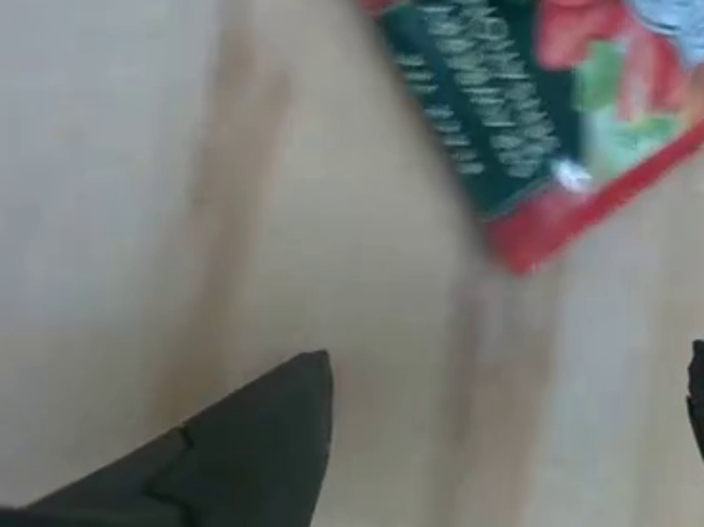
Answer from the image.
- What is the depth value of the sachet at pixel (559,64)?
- 11.5 cm
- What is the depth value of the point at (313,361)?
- 10.1 cm
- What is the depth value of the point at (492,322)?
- 11.7 cm
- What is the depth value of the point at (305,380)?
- 9.3 cm
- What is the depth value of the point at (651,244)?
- 12.1 cm
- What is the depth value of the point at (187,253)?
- 10.8 cm
